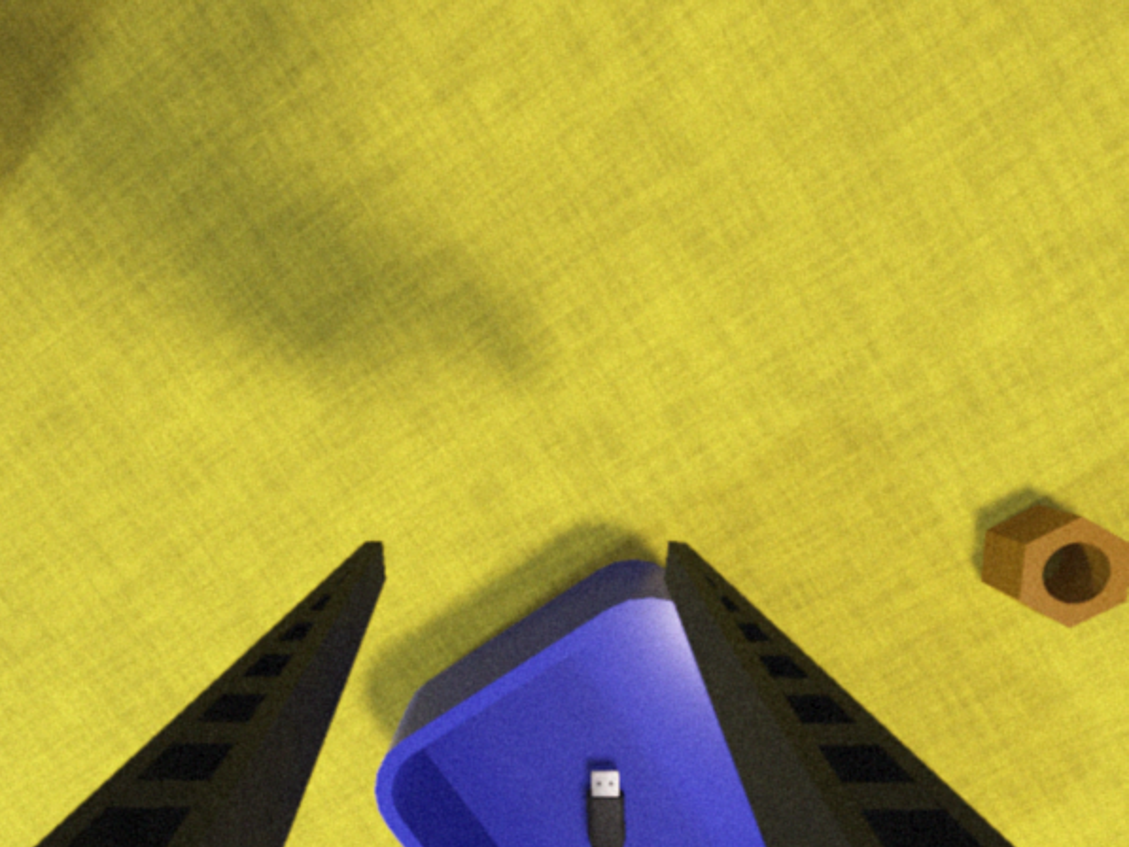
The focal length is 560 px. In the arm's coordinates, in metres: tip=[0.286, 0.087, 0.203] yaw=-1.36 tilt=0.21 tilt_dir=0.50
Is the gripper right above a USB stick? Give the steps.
USB stick: pixel (606, 812)
Going straight down, the gripper lands at: (539, 483)
Gap right in the image ≈ 0.031 m
Gap up in the image ≈ -0.147 m
Image right, in the arm's axes = (cos(yaw), sin(yaw)) = (cos(-1.36), sin(-1.36)) = (0.209, -0.978)
Image up, in the arm's axes = (-sin(yaw), cos(yaw)) = (0.978, 0.209)
Move = gap right × image right + gap up × image up = 0.031 × (0.209, -0.978) + (-0.147) × (0.978, 0.209) = (-0.137, -0.061) m
New position = tip + move = (0.286, 0.087) + (-0.137, -0.061) = (0.149, 0.026) m
Distance to move = √((-0.137)² + (-0.061)²) = 0.150 m
Lined up (within 0.02 m)? 0.150 ≥ 0.02, so no
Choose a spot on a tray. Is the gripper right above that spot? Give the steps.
Tray: pixel (541, 751)
Going straight down, the gripper lands at: (539, 483)
Gap right in the image ≈ 0.002 m
Gap up in the image ≈ -0.124 m
Image right, in the arm's axes = (cos(yaw), sin(yaw)) = (cos(-1.36), sin(-1.36)) = (0.209, -0.978)
Image up, in the arm's axes = (-sin(yaw), cos(yaw)) = (0.978, 0.209)
Move = gap right × image right + gap up × image up = 0.002 × (0.209, -0.978) + (-0.124) × (0.978, 0.209) = (-0.121, -0.028) m
New position = tip + move = (0.286, 0.087) + (-0.121, -0.028) = (0.165, 0.059) m
Distance to move = √((-0.121)² + (-0.028)²) = 0.124 m
Lined up (within 0.02 m)? 0.124 ≥ 0.02, so no
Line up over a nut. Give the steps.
Nut: pixel (1078, 573)
Going straight down, the gripper lands at: (539, 483)
Gap right in the image ≈ 0.216 m
Gap up in the image ≈ -0.032 m
Image right, in the arm's axes = (cos(yaw), sin(yaw)) = (cos(-1.36), sin(-1.36)) = (0.209, -0.978)
Image up, in the arm's axes = (-sin(yaw), cos(yaw)) = (0.978, 0.209)
Move = gap right × image right + gap up × image up = 0.216 × (0.209, -0.978) + (-0.032) × (0.978, 0.209) = (0.014, -0.218) m
New position = tip + move = (0.286, 0.087) + (0.014, -0.218) = (0.300, -0.131) m
Distance to move = √(0.014² + (-0.218)²) = 0.218 m
Lined up before moving (within 0.02 m)? 0.218 ≥ 0.02, so no
